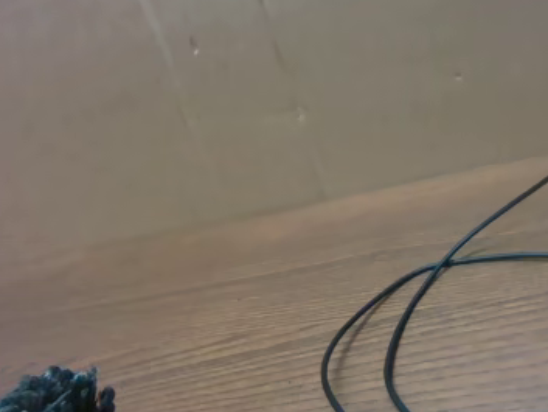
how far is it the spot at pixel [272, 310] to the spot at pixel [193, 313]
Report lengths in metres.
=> The distance is about 0.093 m.
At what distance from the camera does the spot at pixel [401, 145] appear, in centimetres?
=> About 60.2 cm.
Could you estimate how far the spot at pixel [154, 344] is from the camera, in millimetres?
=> Around 492 mm.
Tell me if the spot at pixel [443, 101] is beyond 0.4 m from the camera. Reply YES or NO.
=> YES
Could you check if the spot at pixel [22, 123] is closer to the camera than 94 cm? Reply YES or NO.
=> YES
